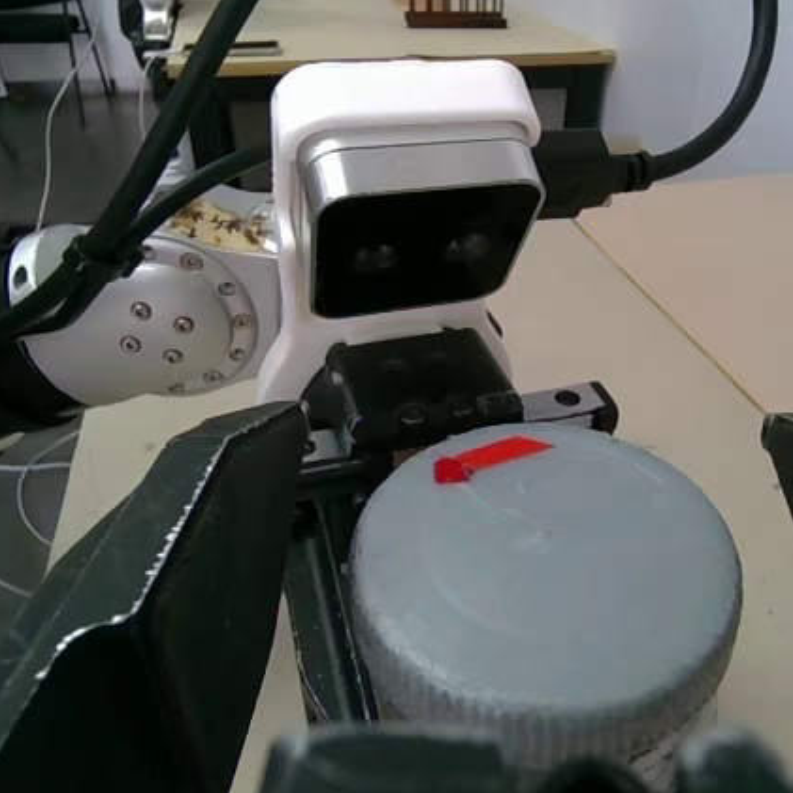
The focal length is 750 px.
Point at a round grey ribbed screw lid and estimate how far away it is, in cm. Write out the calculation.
Position in the image: (549, 601)
Endpoints: (360, 518), (726, 664)
Apparent size = √((726 − 360)² + (664 − 518)²) = 394 px
True size ≈ 4.8 cm
Distance from the camera = focal length × true size / apparent size = 750 × 4.8 / 394 = 9.1 cm
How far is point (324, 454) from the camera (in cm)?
14.7
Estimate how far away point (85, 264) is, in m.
0.161
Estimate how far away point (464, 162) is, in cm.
12.9
